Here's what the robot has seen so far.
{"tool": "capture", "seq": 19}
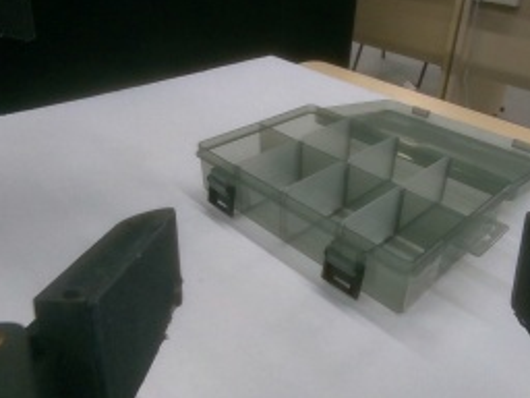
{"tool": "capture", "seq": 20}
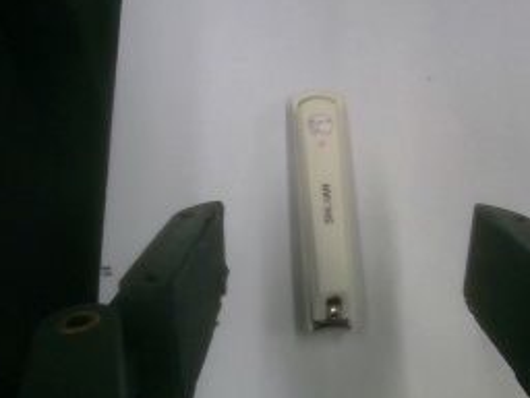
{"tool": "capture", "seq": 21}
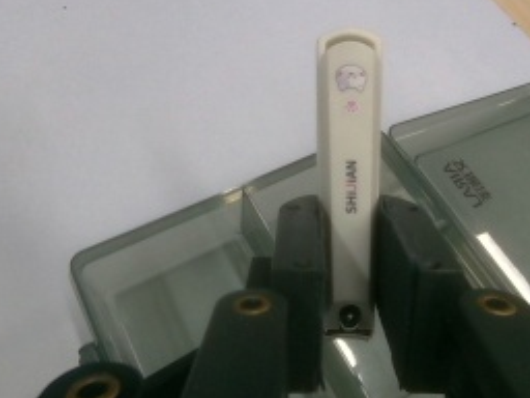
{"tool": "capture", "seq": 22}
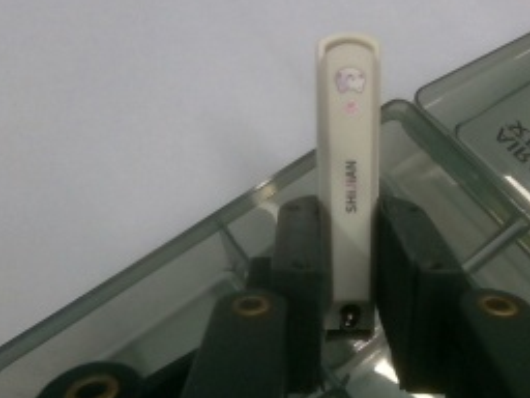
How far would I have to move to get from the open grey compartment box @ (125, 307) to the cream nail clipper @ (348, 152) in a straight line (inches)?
3.8
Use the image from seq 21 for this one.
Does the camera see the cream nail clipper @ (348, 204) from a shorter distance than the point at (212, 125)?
Yes
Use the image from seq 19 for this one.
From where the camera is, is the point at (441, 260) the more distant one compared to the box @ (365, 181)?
No
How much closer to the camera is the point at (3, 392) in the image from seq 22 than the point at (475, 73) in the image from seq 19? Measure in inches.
58.9
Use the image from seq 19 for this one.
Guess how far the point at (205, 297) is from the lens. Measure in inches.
10.7
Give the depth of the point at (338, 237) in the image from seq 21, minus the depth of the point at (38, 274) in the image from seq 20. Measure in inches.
-1.9
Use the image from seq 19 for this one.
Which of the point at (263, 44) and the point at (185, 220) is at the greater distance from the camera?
point at (263, 44)
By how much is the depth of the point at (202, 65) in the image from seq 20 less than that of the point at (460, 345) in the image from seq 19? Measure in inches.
3.5
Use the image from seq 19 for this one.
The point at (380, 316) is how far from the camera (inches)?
10.1
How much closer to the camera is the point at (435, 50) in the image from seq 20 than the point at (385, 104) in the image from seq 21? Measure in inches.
4.0
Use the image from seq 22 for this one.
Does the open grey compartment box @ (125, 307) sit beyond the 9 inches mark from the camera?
No
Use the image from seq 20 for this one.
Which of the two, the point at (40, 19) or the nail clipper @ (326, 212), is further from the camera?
point at (40, 19)
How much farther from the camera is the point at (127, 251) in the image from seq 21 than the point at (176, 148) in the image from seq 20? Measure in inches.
0.8
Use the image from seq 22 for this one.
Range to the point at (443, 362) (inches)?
2.8
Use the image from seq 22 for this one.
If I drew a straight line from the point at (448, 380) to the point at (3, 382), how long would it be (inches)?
5.2
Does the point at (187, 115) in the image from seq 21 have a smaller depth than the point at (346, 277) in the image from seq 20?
No
